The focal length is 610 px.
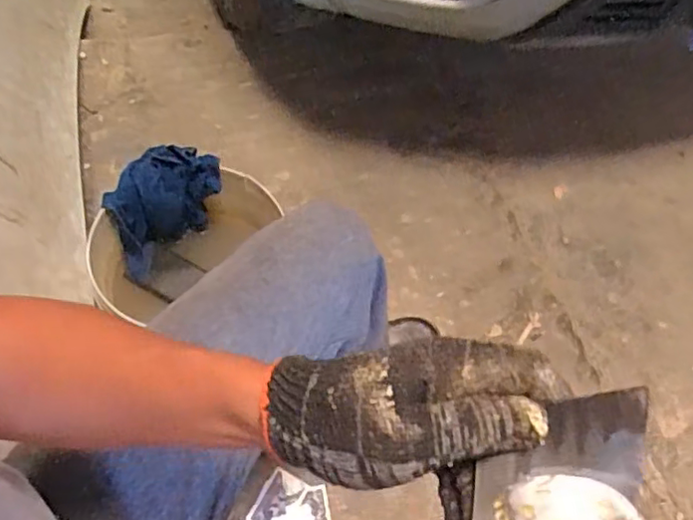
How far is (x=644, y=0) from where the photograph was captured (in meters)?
0.824

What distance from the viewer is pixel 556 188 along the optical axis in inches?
47.68

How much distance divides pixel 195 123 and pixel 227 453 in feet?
2.521

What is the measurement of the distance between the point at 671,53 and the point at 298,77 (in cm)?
83.2

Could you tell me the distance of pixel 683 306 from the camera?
1.137m

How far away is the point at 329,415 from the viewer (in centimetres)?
27.0

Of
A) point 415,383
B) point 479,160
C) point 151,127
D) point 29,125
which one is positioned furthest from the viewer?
point 479,160

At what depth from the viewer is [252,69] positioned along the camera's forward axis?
1176 millimetres

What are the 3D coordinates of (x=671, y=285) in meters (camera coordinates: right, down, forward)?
(0.620, 0.048, 1.156)

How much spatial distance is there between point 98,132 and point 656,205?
107.2 cm

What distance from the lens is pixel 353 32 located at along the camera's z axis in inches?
46.73

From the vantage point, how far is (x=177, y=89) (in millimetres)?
1121

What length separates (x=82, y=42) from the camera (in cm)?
104.2

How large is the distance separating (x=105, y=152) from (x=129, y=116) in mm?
89

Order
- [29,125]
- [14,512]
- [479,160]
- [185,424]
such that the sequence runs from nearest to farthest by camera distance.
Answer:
[185,424], [14,512], [29,125], [479,160]

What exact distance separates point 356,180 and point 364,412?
908 mm

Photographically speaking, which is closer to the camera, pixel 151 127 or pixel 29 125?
pixel 29 125

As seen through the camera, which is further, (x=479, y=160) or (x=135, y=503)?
(x=479, y=160)

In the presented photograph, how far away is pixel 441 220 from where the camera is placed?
3.787 feet

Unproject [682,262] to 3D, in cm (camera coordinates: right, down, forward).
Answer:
(65.3, 0.5, 117.8)

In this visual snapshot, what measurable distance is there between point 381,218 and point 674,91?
820 mm

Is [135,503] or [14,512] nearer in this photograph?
[14,512]

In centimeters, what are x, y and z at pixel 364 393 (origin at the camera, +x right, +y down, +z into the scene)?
(0.8, 5.9, 26.6)
